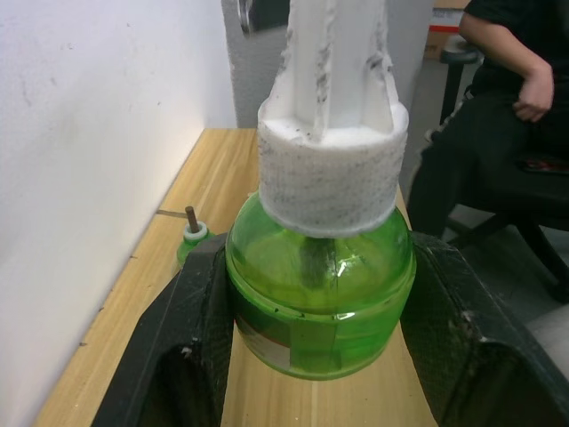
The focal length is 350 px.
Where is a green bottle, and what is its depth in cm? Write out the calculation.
Position in the image: (318, 302)
Opposite edges: (232, 281), (405, 300)
Apparent size = √((405 - 232)² + (300 - 281)²) = 174 px
Actual size ≈ 3.5 cm
Depth = focal length × actual size / apparent size = 350 × 3.5 / 174 = 7.0 cm
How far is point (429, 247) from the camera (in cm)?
7.5
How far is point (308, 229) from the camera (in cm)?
6.1
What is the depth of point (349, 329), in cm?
6.8
